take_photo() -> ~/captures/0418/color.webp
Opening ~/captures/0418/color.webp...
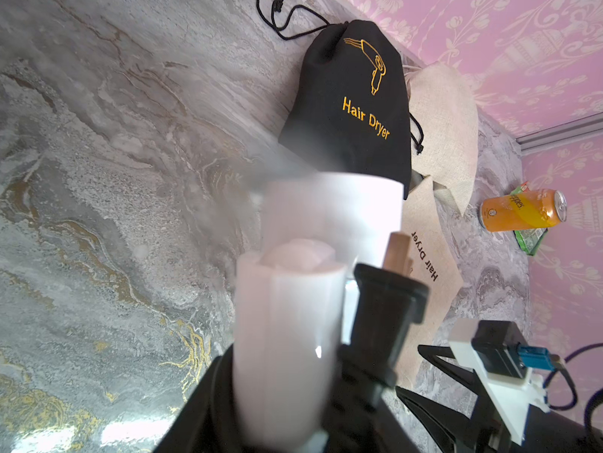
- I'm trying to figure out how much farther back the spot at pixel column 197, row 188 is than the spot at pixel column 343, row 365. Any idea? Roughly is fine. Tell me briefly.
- 0.18 metres more distance.
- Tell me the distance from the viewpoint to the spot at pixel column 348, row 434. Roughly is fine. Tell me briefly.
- Roughly 0.06 metres from the viewpoint.
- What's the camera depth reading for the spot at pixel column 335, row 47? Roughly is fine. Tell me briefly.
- About 0.30 metres.
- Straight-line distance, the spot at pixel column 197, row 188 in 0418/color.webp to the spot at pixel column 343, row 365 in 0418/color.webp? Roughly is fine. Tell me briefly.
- Estimated: 0.23 metres.
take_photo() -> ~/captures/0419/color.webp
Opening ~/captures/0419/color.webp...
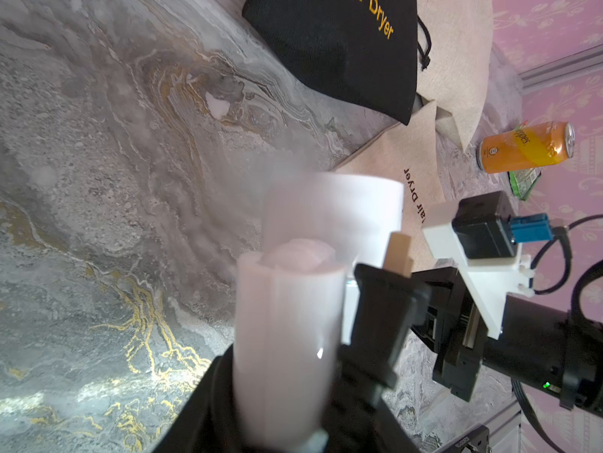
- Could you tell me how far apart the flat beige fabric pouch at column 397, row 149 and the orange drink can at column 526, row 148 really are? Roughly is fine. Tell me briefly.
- 0.26 metres or so.
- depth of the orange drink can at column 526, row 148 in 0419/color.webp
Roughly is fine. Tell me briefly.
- 0.44 metres, roughly.
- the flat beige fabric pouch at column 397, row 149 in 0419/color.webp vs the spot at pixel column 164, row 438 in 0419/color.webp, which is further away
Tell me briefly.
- That's the flat beige fabric pouch at column 397, row 149 in 0419/color.webp.
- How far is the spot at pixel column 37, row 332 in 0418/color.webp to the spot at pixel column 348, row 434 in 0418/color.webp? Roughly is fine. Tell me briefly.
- I'd say 0.24 metres.
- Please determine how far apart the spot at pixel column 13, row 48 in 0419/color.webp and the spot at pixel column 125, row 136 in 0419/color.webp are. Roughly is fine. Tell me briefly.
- That's roughly 0.07 metres.
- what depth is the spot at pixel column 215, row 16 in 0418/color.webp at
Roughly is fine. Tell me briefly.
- Maybe 0.28 metres.
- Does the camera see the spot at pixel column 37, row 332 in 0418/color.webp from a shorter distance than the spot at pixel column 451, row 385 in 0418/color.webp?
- Yes.
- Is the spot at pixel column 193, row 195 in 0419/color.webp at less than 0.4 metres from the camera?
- Yes.
